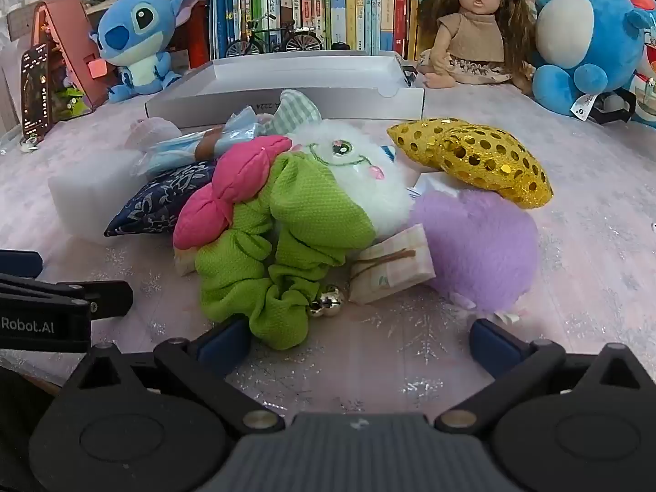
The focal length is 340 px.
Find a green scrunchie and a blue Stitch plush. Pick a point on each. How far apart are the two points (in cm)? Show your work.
Green scrunchie: at (322, 224), depth ≈ 13.7 cm
Blue Stitch plush: at (135, 32), depth ≈ 35.5 cm
Difference in the image plane ≈ 44.8 cm
Depth difference = 35.5 − 13.7 = 21.8 cm
Total distance = √(difference in the image plane² + depth difference²) = √(44.8² + 21.8²) = 49.8 cm
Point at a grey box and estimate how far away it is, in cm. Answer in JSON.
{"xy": [254, 75], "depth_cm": 45.8}
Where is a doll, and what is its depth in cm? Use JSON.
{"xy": [479, 22], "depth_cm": 42.2}
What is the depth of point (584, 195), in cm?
24.9
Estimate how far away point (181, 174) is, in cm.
17.0
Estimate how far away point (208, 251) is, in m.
0.144
